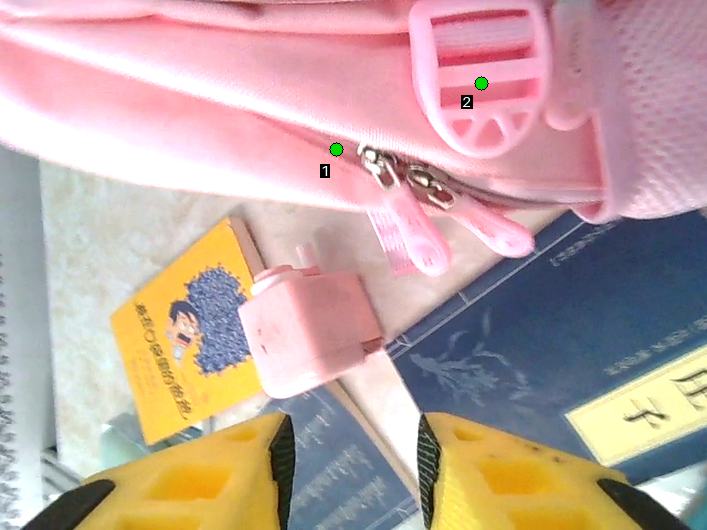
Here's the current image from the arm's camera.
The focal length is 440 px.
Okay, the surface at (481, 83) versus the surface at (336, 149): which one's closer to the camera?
surface at (481, 83)
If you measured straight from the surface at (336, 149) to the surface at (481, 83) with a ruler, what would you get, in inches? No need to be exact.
2
